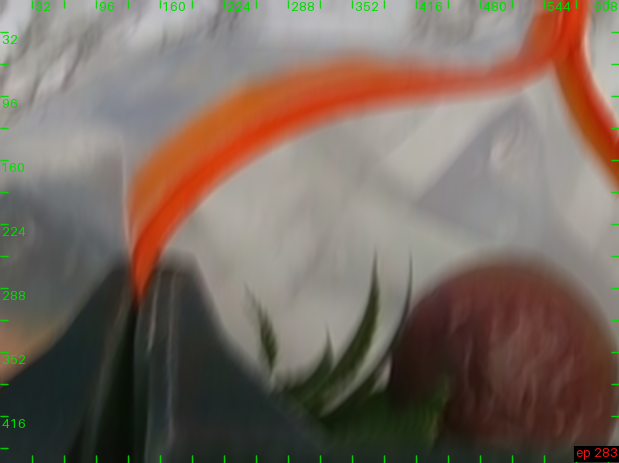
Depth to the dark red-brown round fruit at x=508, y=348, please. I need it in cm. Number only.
23.4
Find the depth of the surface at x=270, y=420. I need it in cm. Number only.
8.7
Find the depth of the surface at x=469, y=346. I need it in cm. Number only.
23.6
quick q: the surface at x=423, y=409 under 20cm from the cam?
No
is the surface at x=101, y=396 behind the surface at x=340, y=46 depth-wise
No
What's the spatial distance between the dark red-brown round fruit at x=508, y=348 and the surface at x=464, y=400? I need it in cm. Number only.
1.6
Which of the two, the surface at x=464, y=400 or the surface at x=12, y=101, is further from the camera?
surface at x=12, y=101
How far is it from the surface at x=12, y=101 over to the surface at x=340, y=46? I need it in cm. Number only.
15.1
